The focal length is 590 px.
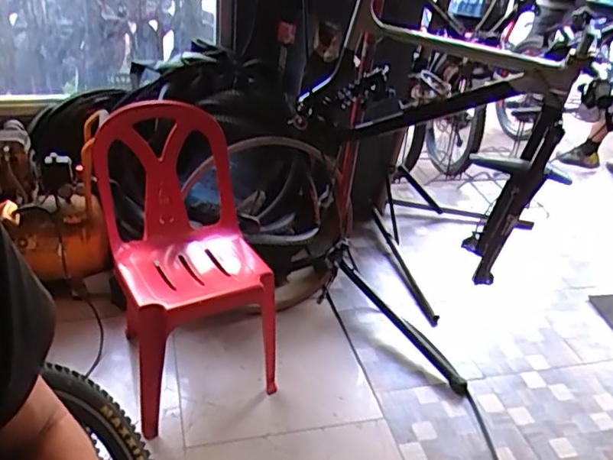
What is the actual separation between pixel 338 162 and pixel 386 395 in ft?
2.562

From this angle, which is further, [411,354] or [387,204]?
[387,204]

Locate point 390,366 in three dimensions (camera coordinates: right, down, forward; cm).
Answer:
(28.0, 45.6, 196.5)

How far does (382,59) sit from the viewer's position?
64.18 inches

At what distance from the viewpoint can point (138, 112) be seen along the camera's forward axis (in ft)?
5.556

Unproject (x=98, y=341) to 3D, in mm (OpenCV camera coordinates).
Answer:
(-698, 375, 1970)

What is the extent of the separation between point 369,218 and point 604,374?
3.848 ft

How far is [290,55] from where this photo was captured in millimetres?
2040

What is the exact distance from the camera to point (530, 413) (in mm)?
1844

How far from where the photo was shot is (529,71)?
1.481 metres

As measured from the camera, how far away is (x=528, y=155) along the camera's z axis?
1683 mm

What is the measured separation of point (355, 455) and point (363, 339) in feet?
1.591

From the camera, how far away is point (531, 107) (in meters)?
2.648

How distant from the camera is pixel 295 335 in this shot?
2023mm

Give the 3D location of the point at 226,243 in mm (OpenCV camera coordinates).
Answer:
(-241, 40, 1772)

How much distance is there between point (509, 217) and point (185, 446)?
1106 mm

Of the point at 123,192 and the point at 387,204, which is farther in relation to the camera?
the point at 387,204

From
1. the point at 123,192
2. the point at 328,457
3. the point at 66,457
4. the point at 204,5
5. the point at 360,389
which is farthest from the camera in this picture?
the point at 204,5

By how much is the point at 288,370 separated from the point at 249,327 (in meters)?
0.188

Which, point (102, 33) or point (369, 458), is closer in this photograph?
point (369, 458)

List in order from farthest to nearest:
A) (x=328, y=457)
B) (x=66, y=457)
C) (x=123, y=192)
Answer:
(x=123, y=192) > (x=328, y=457) > (x=66, y=457)

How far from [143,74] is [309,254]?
0.915 meters

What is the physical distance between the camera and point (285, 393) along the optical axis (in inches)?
72.02
